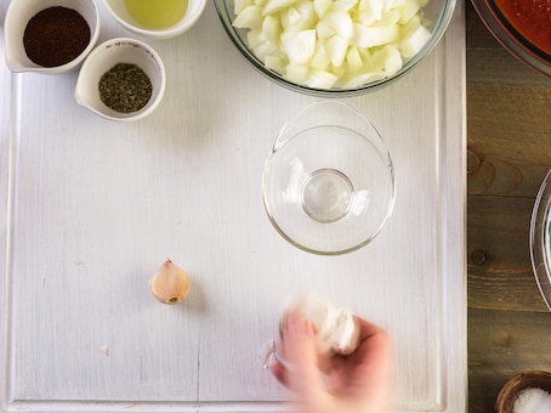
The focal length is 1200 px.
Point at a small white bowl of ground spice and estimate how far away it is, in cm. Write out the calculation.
Location: (121, 80)
Opposite edges: (75, 94), (164, 68)
Apparent span = sqrt((164 - 75)**2 + (94 - 68)**2) = 93 px
Real span ~ 6.7 cm
Depth = focal length * real span / apparent span = 1200 * 6.7 / 93 = 86.5 cm
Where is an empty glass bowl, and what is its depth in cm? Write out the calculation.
Location: (329, 180)
Opposite edges: (328, 101), (329, 254)
Apparent span = sqrt((329 - 328)**2 + (254 - 101)**2) = 153 px
Real span ~ 11.0 cm
Depth = focal length * real span / apparent span = 1200 * 11.0 / 153 = 86.3 cm
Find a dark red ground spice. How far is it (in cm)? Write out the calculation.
Location: (56, 37)
Opposite edges: (26, 49), (87, 23)
Apparent span = sqrt((87 - 26)**2 + (49 - 23)**2) = 66 px
Real span ~ 4.8 cm
Depth = focal length * real span / apparent span = 1200 * 4.8 / 66 = 87.3 cm
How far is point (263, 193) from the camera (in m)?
0.86
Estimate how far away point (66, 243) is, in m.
0.88
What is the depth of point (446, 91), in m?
0.88
